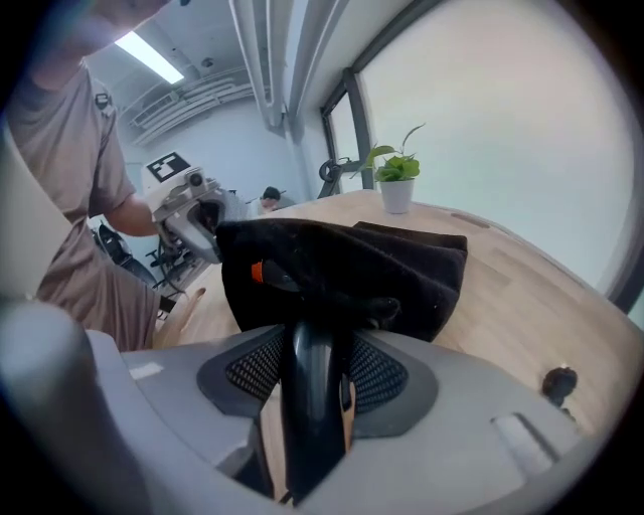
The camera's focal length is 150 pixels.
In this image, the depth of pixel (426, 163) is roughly 69.7 cm.
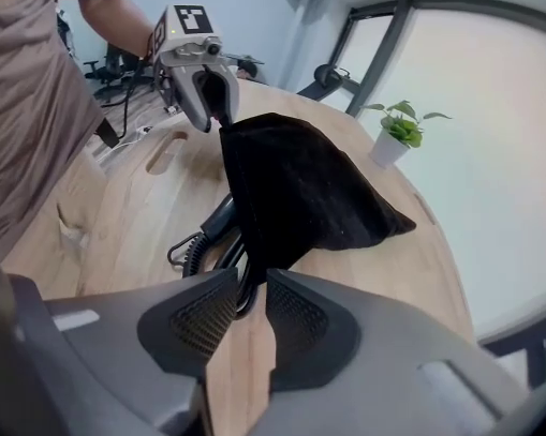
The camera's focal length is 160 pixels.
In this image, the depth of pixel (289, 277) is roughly 10.0 cm.
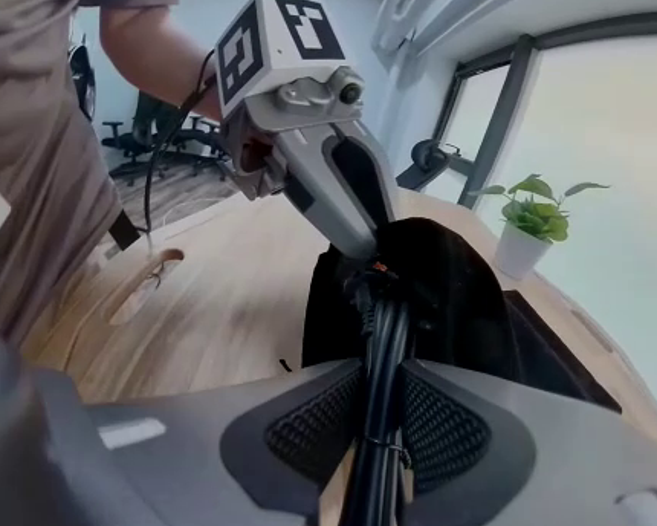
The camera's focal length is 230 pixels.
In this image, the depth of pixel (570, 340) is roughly 22.7 cm.
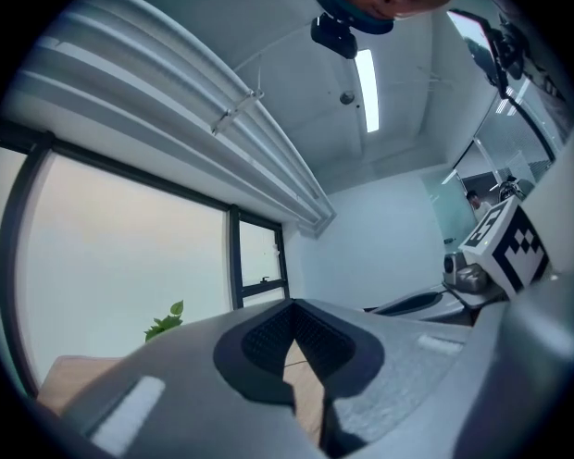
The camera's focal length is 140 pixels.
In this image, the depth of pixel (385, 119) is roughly 183.1 cm.
